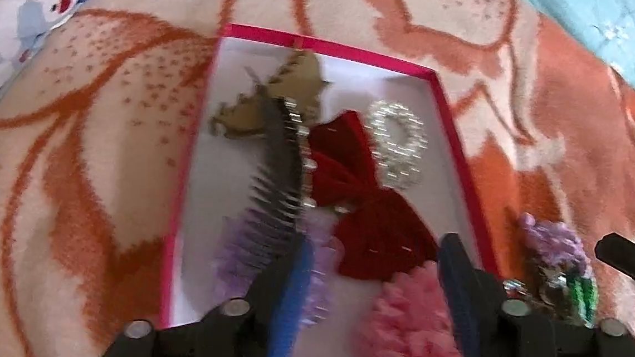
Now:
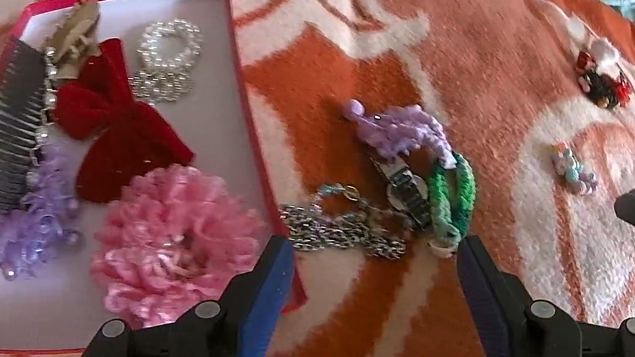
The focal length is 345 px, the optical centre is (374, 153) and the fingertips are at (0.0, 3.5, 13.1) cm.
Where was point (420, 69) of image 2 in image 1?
[560, 188]
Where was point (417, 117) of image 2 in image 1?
[565, 234]
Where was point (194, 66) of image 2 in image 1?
[420, 158]
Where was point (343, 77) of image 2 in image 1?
[513, 188]
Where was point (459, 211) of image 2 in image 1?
[589, 310]
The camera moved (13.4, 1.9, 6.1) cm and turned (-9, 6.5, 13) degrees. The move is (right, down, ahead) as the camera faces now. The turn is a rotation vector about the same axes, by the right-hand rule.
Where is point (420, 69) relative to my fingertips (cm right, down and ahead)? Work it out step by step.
Same point in image 1: (560, 188)
Lens distortion: too large to triangulate
Depth by eye ≈ 33.4 cm
Right of the camera ≈ 4.6 cm
Down from the camera ≈ -8.3 cm
Offset = (right, down, depth) - fingertips = (4.6, -8.3, 33.4) - (0.0, 3.5, 13.1) = (4.6, -11.8, 20.3) cm
Between the fingers? no
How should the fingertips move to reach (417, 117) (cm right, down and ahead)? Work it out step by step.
Same point in image 1: (565, 234)
Lens distortion: too large to triangulate
Depth by eye ≈ 27.1 cm
Right of the camera = (x - centre x) * depth / focal length = (417 - 374) * 27.1 / 345 = 3.4 cm
Down from the camera = (y - centre y) * depth / focal length = (117 - 153) * 27.1 / 345 = -2.8 cm
Offset = (right, down, depth) - fingertips = (3.4, -2.8, 27.1) - (0.0, 3.5, 13.1) = (3.4, -6.3, 14.0) cm
Between the fingers? no
